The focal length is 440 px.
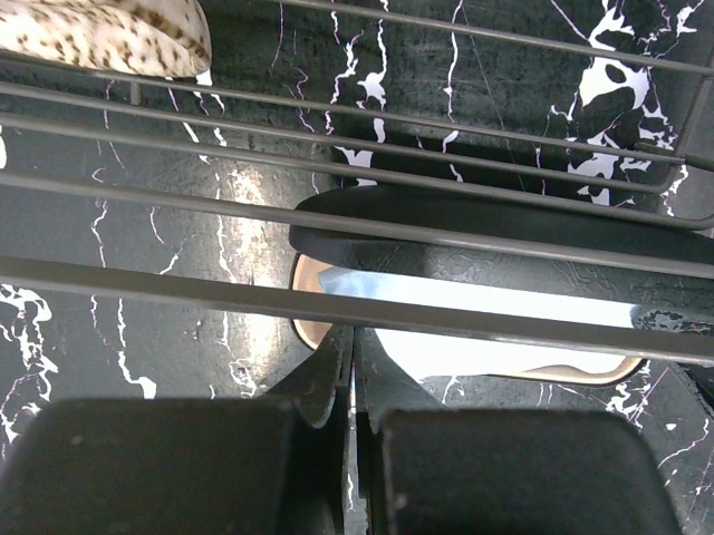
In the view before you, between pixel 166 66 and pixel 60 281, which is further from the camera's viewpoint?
pixel 166 66

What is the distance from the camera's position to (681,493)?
0.249m

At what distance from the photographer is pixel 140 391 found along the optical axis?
216 mm

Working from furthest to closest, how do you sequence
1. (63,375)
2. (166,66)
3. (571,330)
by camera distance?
(63,375) → (166,66) → (571,330)

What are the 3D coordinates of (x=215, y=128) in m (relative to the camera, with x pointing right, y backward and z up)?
(-0.056, -0.171, 0.057)

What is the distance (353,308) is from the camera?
8.1cm

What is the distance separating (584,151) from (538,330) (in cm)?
12.7

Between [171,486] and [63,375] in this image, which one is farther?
[63,375]

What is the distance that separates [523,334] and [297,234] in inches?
2.61

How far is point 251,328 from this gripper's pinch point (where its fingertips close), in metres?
0.074

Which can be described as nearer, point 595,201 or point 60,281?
point 60,281

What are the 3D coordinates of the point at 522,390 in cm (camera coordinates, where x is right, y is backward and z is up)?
(8.3, -22.0, -6.0)

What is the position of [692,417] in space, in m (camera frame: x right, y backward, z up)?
(0.178, -0.229, -0.078)

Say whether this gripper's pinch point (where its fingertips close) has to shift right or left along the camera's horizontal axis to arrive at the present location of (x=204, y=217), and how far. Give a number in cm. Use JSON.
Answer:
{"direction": "left", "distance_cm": 6.3}

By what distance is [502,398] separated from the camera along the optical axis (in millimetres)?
222

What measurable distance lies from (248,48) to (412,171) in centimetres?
7.8

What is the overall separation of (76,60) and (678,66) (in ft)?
0.669

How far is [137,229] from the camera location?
0.609 ft

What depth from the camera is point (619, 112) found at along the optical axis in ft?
0.565

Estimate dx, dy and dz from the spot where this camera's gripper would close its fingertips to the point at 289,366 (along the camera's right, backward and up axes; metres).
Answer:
(-0.032, -0.063, -0.027)

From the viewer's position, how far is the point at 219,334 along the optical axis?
0.205 m

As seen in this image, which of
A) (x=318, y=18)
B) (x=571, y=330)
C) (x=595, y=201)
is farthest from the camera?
(x=595, y=201)

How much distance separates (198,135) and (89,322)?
10.4 cm

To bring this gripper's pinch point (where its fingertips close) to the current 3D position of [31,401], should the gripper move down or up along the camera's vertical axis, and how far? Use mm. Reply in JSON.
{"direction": "down", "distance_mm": 46}

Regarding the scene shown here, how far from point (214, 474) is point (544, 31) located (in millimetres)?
185

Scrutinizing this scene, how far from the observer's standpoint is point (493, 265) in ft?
0.356

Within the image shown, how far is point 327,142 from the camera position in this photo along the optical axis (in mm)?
161
